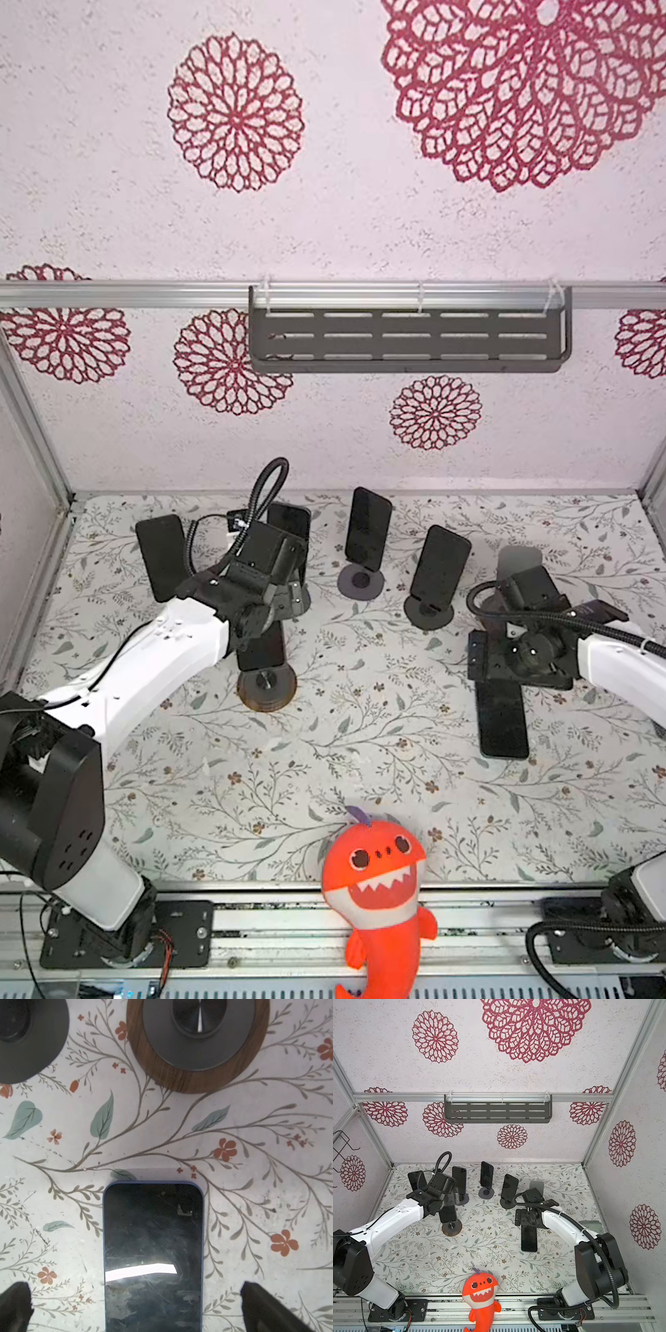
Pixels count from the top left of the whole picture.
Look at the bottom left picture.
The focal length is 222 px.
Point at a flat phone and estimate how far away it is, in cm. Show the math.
Location: (153, 1268)
Edge pixels: (105, 1277), (201, 1277)
Size in pixels = 201 - 105 = 96 px
Physical size ≈ 7.0 cm
Depth = focal length × physical size / size in pixels = 222 × 7.0 / 96 = 16.2 cm
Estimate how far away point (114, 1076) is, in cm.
16.1
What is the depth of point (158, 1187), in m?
0.154
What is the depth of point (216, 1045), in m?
0.146
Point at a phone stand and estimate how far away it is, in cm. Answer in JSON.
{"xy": [198, 1035], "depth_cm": 14.4}
